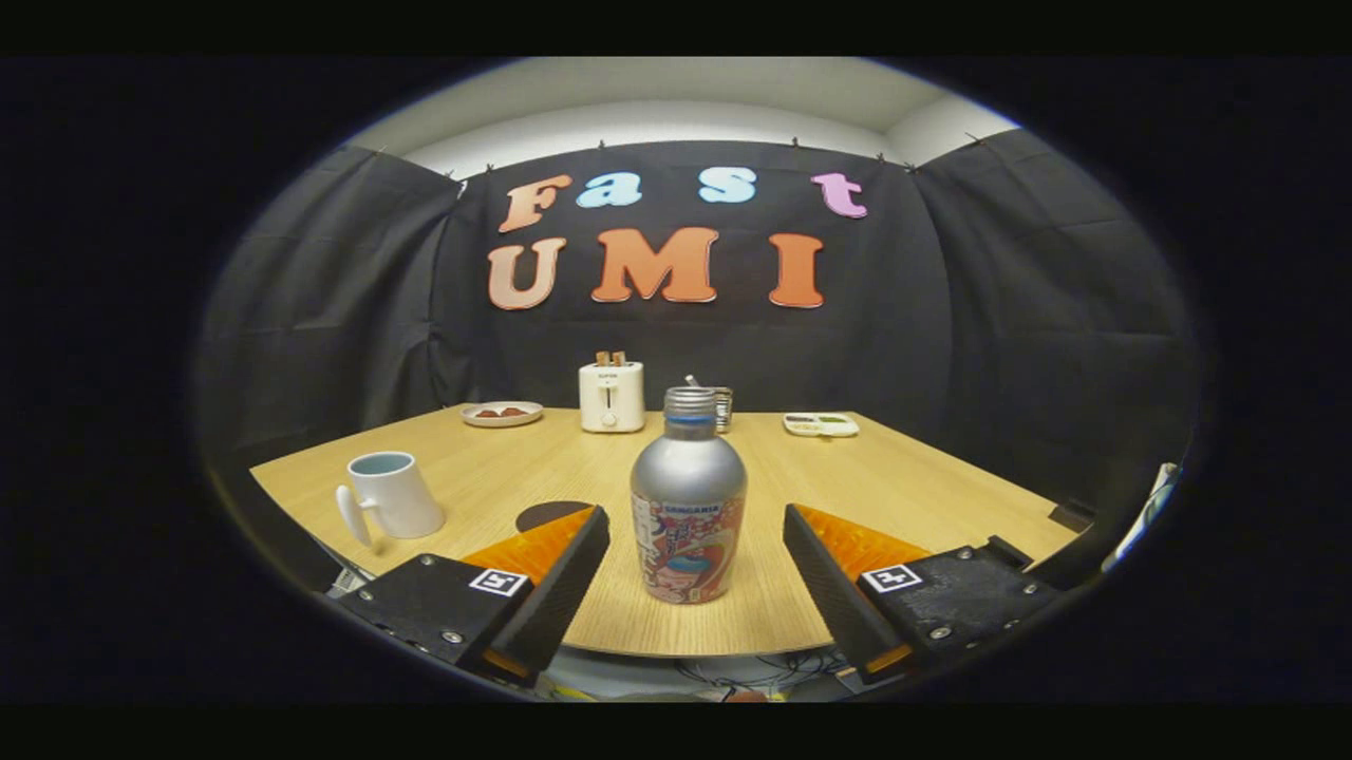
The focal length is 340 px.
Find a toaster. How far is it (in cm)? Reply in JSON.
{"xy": [611, 397], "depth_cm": 72.2}
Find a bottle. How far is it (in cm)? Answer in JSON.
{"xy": [689, 497], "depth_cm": 17.7}
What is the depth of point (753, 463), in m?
0.546
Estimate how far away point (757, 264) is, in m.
0.964
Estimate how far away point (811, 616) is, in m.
0.178
